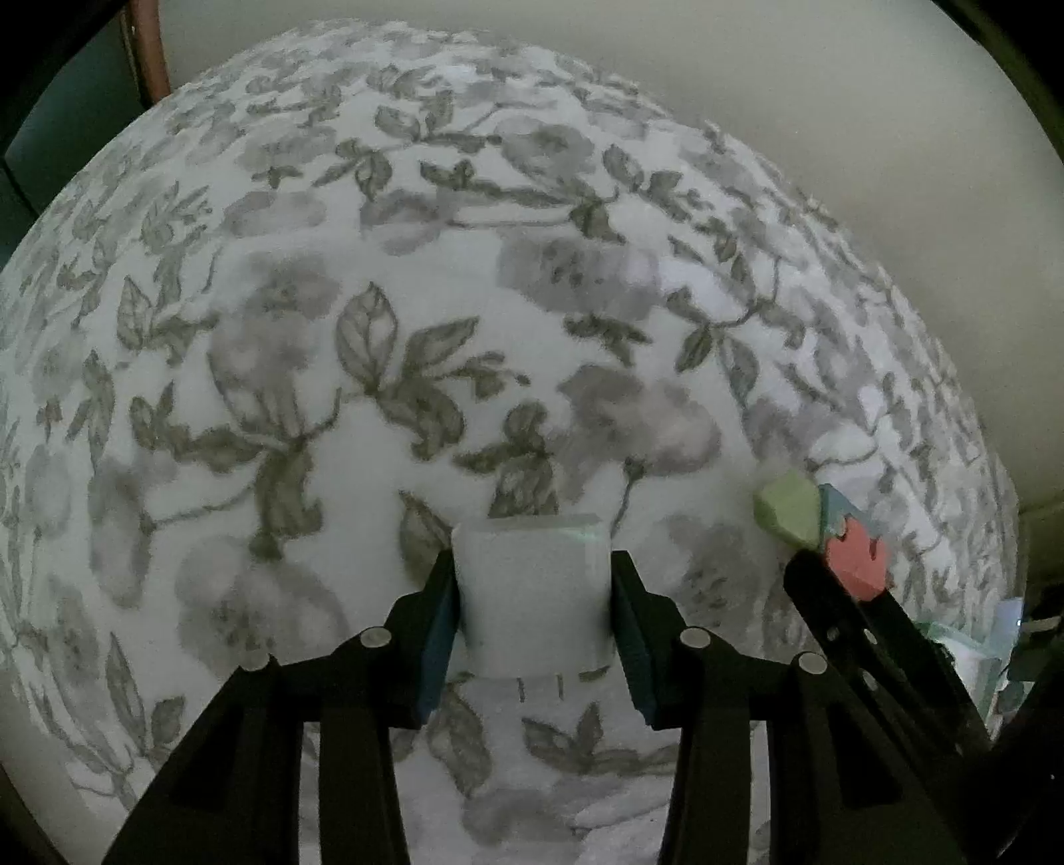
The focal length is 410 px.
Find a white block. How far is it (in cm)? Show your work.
Position in the image: (533, 577)
Edge pixels: (461, 600), (609, 593)
Size in the image = √((609 − 461)² + (600 − 593)²) = 148 px
Real size ≈ 3.8 cm
Depth = focal length × real size ÷ size in the image = 410 × 3.8 ÷ 148 = 10.5 cm
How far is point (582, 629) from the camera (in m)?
0.099
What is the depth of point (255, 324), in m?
0.135
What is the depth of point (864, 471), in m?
0.167
